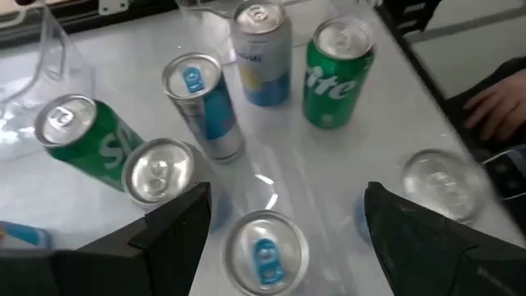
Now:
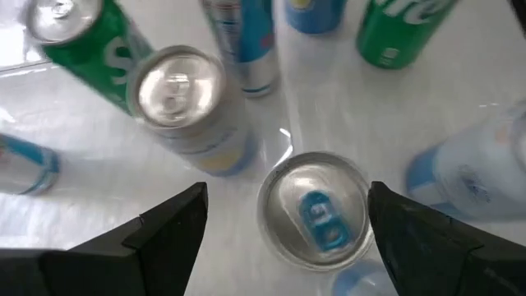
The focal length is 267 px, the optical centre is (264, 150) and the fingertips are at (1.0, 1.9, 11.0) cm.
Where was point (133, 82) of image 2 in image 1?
[126, 170]
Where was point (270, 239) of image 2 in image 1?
[231, 274]
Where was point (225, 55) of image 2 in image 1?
[196, 136]
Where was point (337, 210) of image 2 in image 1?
[278, 252]
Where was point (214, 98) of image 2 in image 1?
[189, 176]
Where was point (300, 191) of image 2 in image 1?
[253, 238]
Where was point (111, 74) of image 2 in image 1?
[104, 161]
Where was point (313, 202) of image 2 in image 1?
[261, 247]
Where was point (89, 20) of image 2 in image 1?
[88, 125]
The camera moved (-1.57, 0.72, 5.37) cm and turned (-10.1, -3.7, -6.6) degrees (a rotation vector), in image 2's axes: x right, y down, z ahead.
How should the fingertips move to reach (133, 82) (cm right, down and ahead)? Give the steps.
In image 1: (126, 170)
Lens distortion: small
With the camera's turn undone = (126, 170) rotated by (10.1, 3.7, 6.6) degrees = (148, 108)
Disparity in y = 108 - 82 = 26 px
Pixels from centre = 108 - 150 = -42 px
Depth = (focal length × move down - pixels from centre × move ahead) / disparity = (267 × 0.72 - (-42) × 5.37) / 26 = (192.24 - (-225.54)) / 26 = 417.78 / 26 = 16.1 cm
Right of the camera = (x - centre x) × depth / focal length = (133 - 264) × 16.1 / 267 = -7.9 cm
Down from the camera = (y - centre y) × depth / focal length = (82 - 150) × 16.1 / 267 = -4.1 cm
Offset = (right, down, depth) - fingertips = (-7.9, -4.1, 16.1) - (1.0, 1.9, 11.0) = (-8.9, -6.0, 5.1) cm
Between the fingers? no
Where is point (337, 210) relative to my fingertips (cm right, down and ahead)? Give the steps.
In image 1: (278, 252)
Lens distortion: small
With the camera's turn undone = (278, 252) rotated by (10.1, 3.7, 6.6) degrees = (286, 203)
Disparity in x = 286 - 337 = -51 px
Pixels from centre = 286 - 264 = 22 px
Depth = (focal length × move right - pixels from centre × move ahead) / disparity = (267 × (-1.57) - 22 × 5.37) / (-51) = (-419.19 - 118.14) / (-51) = -537.33 / (-51) = 10.5 cm
Right of the camera = (x - centre x) × depth / focal length = (337 - 264) × 10.5 / 267 = 2.9 cm
Down from the camera = (y - centre y) × depth / focal length = (210 - 150) × 10.5 / 267 = 2.4 cm
Offset = (right, down, depth) - fingertips = (2.9, 2.4, 10.5) - (1.0, 1.9, 11.0) = (1.9, 0.5, -0.5) cm
Between the fingers? yes
